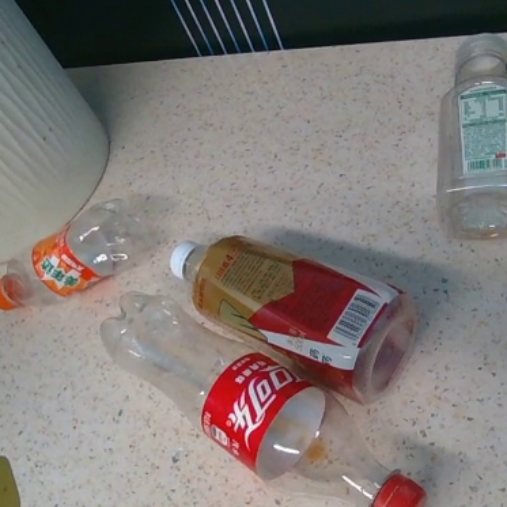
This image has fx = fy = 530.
Operator: Left or right: which way does the brown-and-red-label bottle located at <295, 314> travel to reach the orange-label bottle located at <67, 263> in this shot?
Robot: Left.
Operator: Would a robot that picked up the orange-label bottle located at <67, 263> and carried it to the red-label bottle located at <263, 420> need to move it farther from the camera or closer to the camera?
Robot: Closer.
Operator: Across the image, toward the red-label bottle located at <263, 420>, which way does the orange-label bottle located at <67, 263> need to go? Left or right?
Robot: Right.
